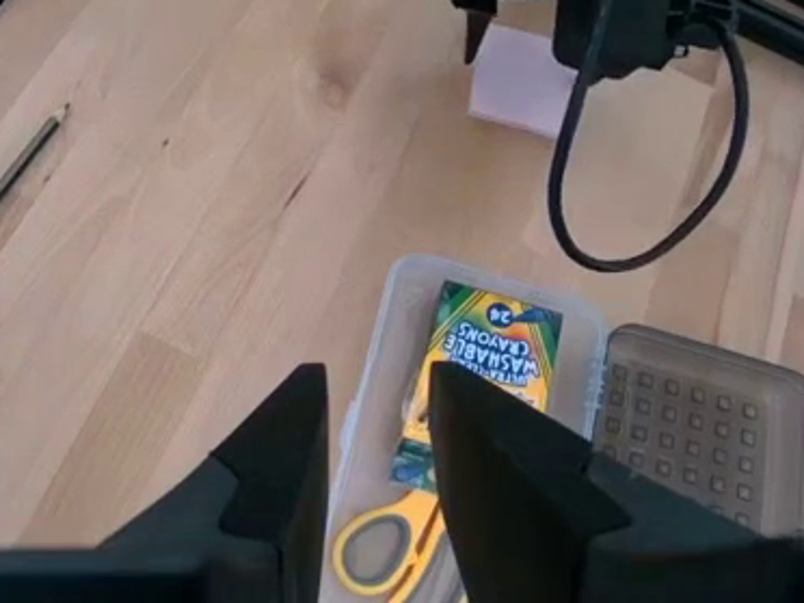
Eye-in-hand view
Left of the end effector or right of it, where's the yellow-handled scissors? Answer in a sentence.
The yellow-handled scissors lies to the gripper's right.
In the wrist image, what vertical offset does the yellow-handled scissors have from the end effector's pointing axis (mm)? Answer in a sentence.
To line the gripper up with the yellow-handled scissors in its own frame, it must move 226 millimeters down.
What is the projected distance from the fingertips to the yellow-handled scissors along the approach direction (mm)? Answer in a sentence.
Only counting the approach direction, the yellow-handled scissors is forward of the fingertip plane by 217 millimeters.
